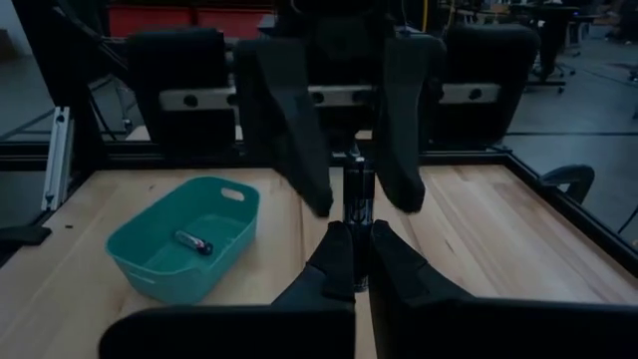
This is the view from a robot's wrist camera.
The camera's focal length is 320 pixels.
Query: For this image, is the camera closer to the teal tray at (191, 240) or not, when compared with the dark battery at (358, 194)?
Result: No.
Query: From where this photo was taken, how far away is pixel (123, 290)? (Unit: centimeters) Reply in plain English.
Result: Looking through the camera, pixel (123, 290) is about 33.1 centimeters away.
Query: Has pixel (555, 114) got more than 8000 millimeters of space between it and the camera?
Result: No.
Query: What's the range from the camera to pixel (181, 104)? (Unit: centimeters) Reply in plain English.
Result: From where the picture was taken, pixel (181, 104) is about 15.1 centimeters away.
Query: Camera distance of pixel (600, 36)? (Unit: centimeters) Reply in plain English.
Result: Pixel (600, 36) appears at a camera distance of 452.9 centimeters.
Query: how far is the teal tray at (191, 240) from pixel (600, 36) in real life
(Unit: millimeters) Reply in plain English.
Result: The real-world distance between pixel (600, 36) and the teal tray at (191, 240) is approximately 6193 millimeters.
